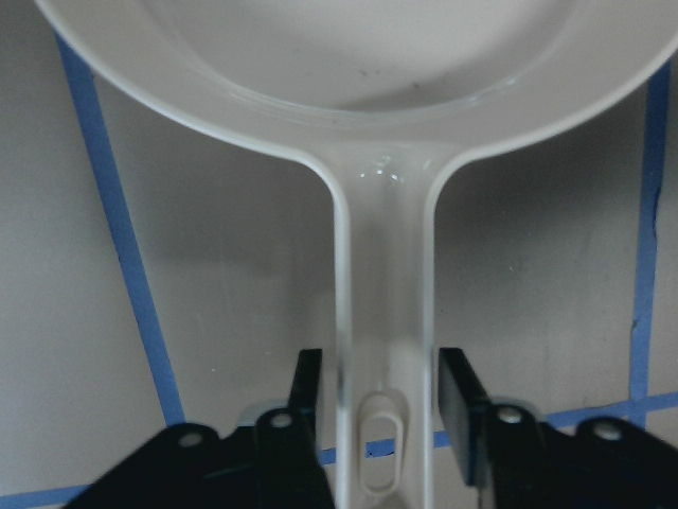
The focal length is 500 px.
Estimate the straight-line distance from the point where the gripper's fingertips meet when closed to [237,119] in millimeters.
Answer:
94

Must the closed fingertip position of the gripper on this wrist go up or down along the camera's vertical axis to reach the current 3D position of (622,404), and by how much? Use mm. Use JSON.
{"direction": "down", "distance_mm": 42}

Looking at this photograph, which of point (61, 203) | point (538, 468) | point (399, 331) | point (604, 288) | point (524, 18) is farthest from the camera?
point (604, 288)

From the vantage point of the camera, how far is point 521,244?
23.1 centimetres

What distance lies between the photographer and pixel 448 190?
22.1 cm

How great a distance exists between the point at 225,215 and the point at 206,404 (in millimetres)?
96

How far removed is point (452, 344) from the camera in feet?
0.800

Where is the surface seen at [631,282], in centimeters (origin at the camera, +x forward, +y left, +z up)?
(24.1, -13.8, -1.4)

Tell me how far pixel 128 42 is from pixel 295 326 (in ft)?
0.444

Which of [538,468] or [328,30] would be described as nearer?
[538,468]

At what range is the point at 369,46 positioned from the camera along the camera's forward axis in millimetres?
194

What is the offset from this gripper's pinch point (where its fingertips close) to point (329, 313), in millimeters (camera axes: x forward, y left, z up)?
(75, 20, 10)

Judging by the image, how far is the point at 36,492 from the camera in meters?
0.253

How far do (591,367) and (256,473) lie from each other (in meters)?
0.222

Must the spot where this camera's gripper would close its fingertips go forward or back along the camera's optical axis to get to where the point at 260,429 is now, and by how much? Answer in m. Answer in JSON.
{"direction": "back", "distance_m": 0.053}

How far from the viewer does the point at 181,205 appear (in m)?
0.214

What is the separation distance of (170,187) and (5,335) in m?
0.105

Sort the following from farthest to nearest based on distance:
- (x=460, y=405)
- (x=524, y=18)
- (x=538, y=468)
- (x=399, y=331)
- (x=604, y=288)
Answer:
(x=604, y=288)
(x=524, y=18)
(x=399, y=331)
(x=460, y=405)
(x=538, y=468)

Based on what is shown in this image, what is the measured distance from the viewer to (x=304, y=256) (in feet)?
0.738

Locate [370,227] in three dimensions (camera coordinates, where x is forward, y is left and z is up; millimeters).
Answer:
(154, -7, 8)

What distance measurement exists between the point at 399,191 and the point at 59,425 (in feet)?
0.685

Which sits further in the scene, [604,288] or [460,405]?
[604,288]

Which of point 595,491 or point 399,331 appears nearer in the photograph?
point 595,491

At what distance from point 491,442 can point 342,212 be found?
0.245 feet

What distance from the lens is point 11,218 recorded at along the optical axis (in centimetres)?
21.1

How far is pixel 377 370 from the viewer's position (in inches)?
6.24

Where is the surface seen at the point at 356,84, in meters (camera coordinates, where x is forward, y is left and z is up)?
(0.199, -0.003, 0.068)
